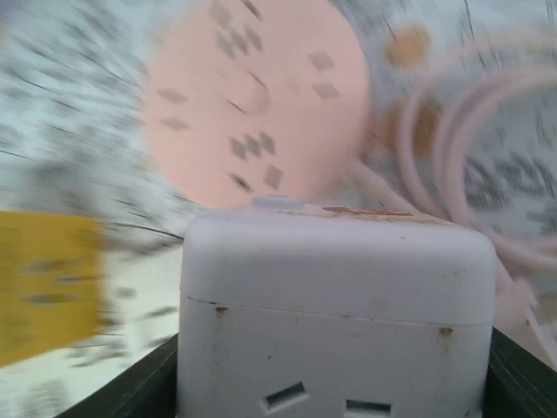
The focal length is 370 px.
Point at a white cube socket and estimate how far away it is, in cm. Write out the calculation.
Pixel: (336, 297)
Opposite edges: (182, 310), (493, 310)
Size in the image = 493 - 182 = 311 px
Real size ≈ 5.6 cm
Depth = focal length * real size / size in the image = 370 * 5.6 / 311 = 6.7 cm
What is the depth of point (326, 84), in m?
0.149
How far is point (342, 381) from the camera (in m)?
0.065
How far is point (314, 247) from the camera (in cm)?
6.4
